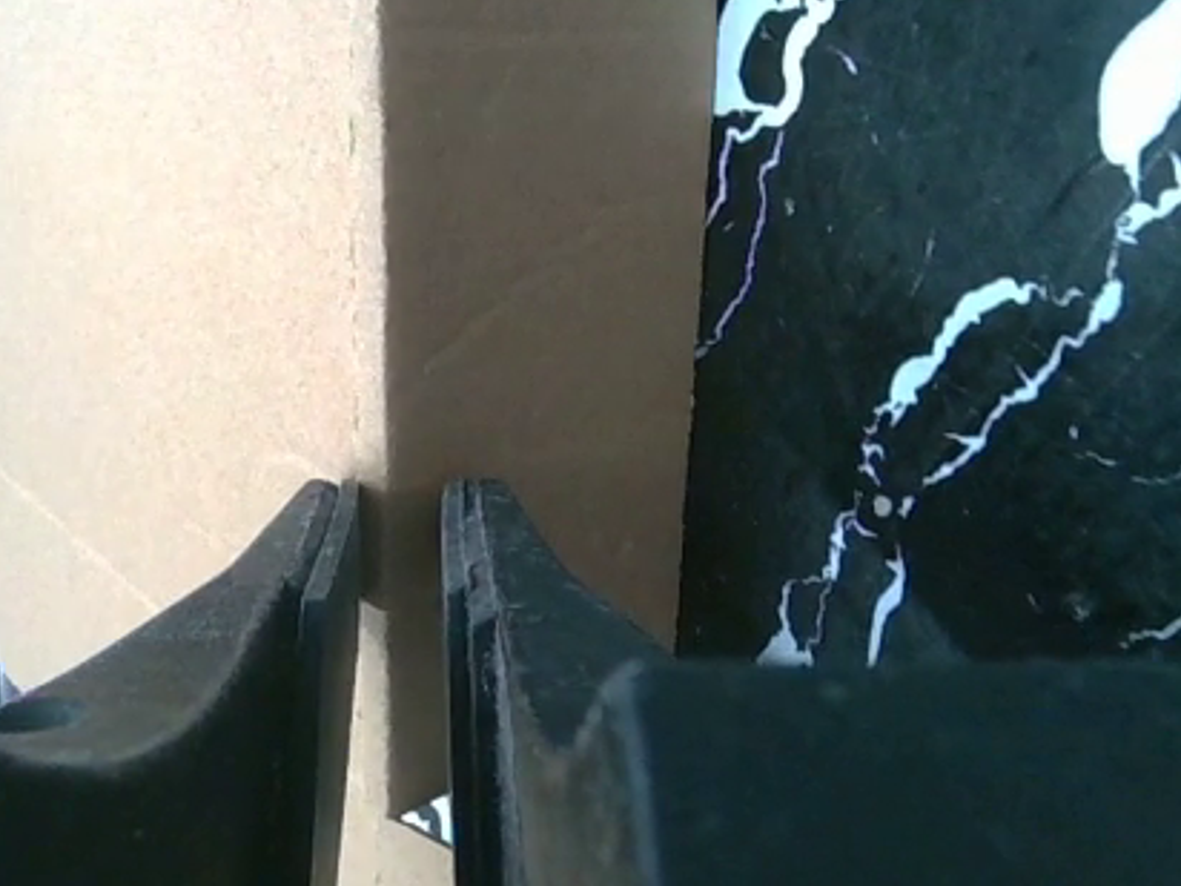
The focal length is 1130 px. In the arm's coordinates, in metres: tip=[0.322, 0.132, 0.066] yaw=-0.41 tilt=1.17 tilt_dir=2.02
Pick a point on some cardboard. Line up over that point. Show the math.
Cardboard: pixel (282, 27)
Going straight down, the gripper lands at: (430, 496)
Gap right in the picture ≈ -0.020 m
Gap up in the picture ≈ 0.061 m
Picture right, in the arm's axes = (cos(yaw), sin(yaw)) = (cos(-0.41), sin(-0.41)) = (0.917, -0.399)
Picture up, in the arm's axes = (-sin(yaw), cos(yaw)) = (0.399, 0.917)
Move = gap right × picture right + gap up × picture up = -0.020 × (0.917, -0.399) + 0.061 × (0.399, 0.917) = (0.006, 0.064) m
Goal = tip + move = (0.322, 0.132) + (0.006, 0.064) = (0.328, 0.196) m
Distance to move = √(0.006² + 0.064²) = 0.064 m
Lined up to begin with (within 0.02 m)? 0.064 ≥ 0.02, so no
